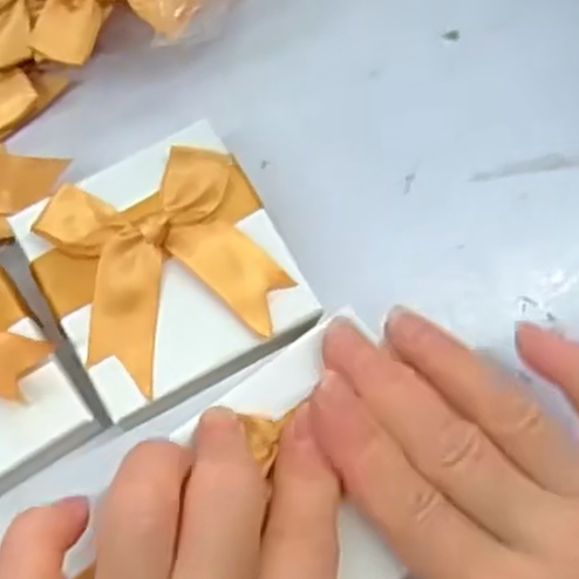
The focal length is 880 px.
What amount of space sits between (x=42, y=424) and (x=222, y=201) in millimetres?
83

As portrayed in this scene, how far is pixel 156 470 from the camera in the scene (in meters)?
0.20

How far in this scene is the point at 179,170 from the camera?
258 millimetres

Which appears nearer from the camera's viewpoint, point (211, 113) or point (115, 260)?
point (115, 260)

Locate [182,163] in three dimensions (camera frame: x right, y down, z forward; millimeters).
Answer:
(-32, -37, 259)

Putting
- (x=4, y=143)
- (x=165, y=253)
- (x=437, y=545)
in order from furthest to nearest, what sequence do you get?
(x=4, y=143) > (x=165, y=253) > (x=437, y=545)

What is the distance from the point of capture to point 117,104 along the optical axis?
291 mm

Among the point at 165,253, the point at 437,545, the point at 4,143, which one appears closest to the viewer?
the point at 437,545

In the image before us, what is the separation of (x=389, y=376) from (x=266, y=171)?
87mm

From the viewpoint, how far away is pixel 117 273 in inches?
9.75

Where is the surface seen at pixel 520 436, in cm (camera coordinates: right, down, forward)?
(5.9, 3.9, 23.9)

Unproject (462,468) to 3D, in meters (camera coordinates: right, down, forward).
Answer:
(0.044, 0.046, 0.233)

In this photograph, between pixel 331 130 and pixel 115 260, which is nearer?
pixel 115 260

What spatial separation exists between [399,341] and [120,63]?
132mm

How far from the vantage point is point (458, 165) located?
11.88 inches

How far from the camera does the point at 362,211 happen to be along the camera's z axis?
0.964 ft

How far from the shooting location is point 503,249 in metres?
0.30

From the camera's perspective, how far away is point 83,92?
0.955 feet

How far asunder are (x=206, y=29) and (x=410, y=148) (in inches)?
3.09

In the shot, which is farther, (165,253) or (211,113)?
(211,113)

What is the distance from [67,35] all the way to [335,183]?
0.10m

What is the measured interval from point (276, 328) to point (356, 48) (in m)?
0.11

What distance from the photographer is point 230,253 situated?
256 millimetres
